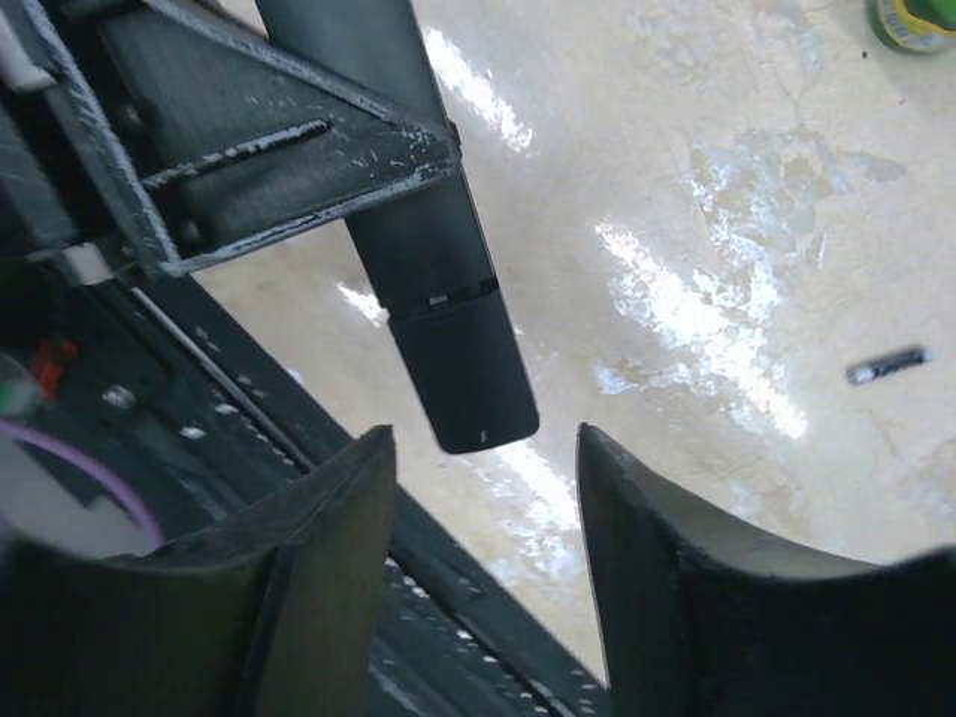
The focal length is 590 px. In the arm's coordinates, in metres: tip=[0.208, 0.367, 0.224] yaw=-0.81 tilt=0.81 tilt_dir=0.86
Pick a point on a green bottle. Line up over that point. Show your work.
Green bottle: at (911, 26)
Going straight down, the gripper lands at: (502, 409)
Offset right in the picture ≈ 0.191 m
Offset up in the picture ≈ 0.174 m
Picture right, in the arm's axes = (cos(yaw), sin(yaw)) = (cos(-0.81), sin(-0.81)) = (0.689, -0.724)
Picture up, in the arm's axes = (-sin(yaw), cos(yaw)) = (0.724, 0.689)
Move = offset right × picture right + offset up × picture up = 0.191 × (0.689, -0.724) + 0.174 × (0.724, 0.689) = (0.258, -0.018) m
Goal = tip + move = (0.208, 0.367) + (0.258, -0.018) = (0.466, 0.349) m
Length of the move = √(0.258² + (-0.018)²) = 0.259 m
Lined up before moving (within 0.02 m)? 0.259 ≥ 0.02, so no
